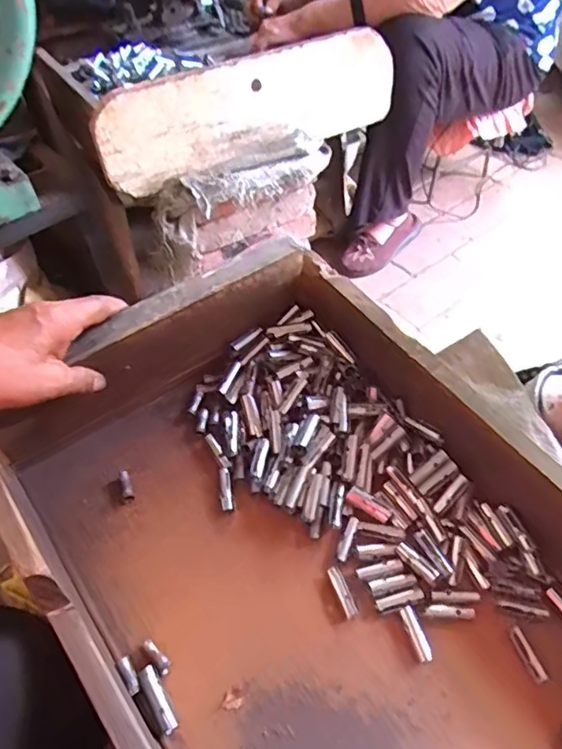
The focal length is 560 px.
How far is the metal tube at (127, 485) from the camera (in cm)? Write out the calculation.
Endpoints: (123, 469), (129, 501)
True size ~ 2.7 cm
Apparent size = sqrt((129 - 123)**2 + (501 - 469)**2) = 33 px
Distance = focal length * true size / apparent size = 560 * 2.7 / 33 = 45.8 cm
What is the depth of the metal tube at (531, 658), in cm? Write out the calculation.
Endpoints: (510, 627), (543, 683)
True size ~ 4.7 cm
Apparent size = sqrt((543 - 510)**2 + (683 - 627)**2) = 65 px
Distance = focal length * true size / apparent size = 560 * 4.7 / 65 = 40.5 cm
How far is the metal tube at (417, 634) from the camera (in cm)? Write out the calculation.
Endpoints: (404, 606), (428, 662)
True size ~ 4.4 cm
Apparent size = sqrt((428 - 404)**2 + (662 - 606)**2) = 61 px
Distance = focal length * true size / apparent size = 560 * 4.4 / 61 = 40.4 cm
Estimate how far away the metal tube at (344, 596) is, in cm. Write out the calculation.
Endpoints: (331, 566), (354, 617)
True size ~ 4.2 cm
Apparent size = sqrt((354 - 331)**2 + (617 - 566)**2) = 56 px
Distance = focal length * true size / apparent size = 560 * 4.2 / 56 = 42.0 cm
